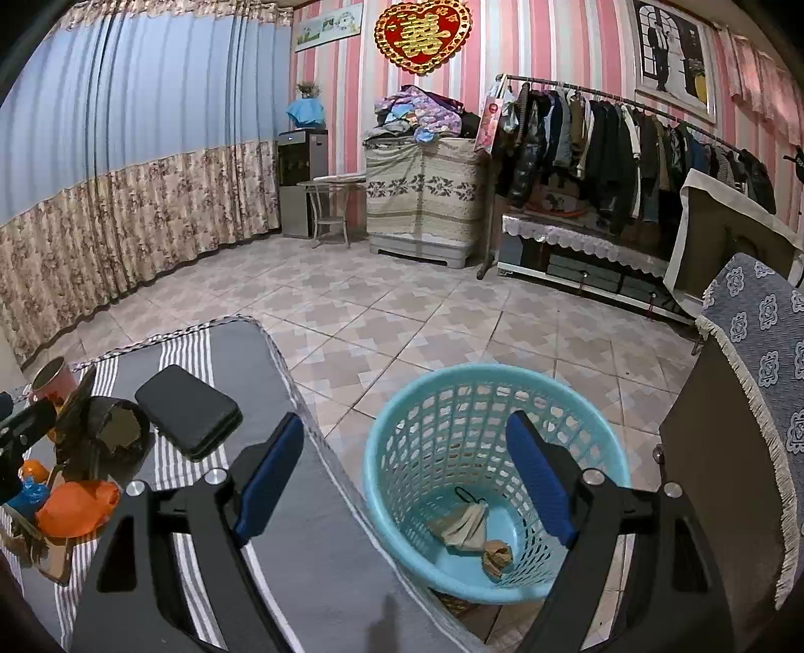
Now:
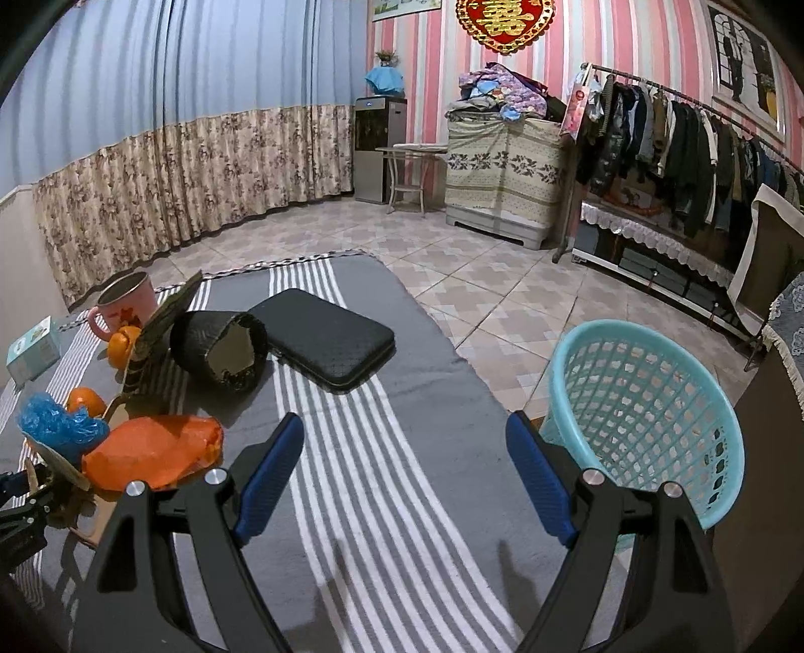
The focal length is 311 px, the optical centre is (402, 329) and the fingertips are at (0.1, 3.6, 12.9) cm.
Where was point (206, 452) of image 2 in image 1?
[108, 510]
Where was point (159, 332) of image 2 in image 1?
[69, 421]
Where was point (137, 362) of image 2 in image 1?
[59, 444]
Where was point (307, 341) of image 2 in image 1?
[175, 417]
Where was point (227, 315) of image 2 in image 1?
[110, 403]
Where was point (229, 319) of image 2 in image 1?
[110, 407]
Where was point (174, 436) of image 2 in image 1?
[91, 497]
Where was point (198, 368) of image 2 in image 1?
[100, 444]
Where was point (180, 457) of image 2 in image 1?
[94, 513]
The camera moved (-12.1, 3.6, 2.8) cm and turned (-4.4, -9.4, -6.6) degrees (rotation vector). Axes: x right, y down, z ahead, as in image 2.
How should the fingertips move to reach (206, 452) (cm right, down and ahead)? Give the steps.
Match in image 1: (108, 510)
Lens distortion: too large to triangulate
Depth by eye ≈ 17.3 cm
Right of the camera ≈ -13.8 cm
Down from the camera ≈ 8.6 cm
Offset = (right, down, depth) − fingertips = (-13.8, 8.6, 17.3) − (0.1, 3.6, 12.9) = (-13.9, 5.0, 4.4) cm
Between the fingers? no
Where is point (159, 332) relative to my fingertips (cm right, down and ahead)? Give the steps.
Match in image 1: (69, 421)
Lens distortion: too large to triangulate
Depth by eye ≈ 17.9 cm
Right of the camera ≈ -18.2 cm
Down from the camera ≈ 0.2 cm
Offset = (right, down, depth) − fingertips = (-18.2, 0.2, 17.9) − (0.1, 3.6, 12.9) = (-18.3, -3.4, 5.0) cm
Between the fingers? no
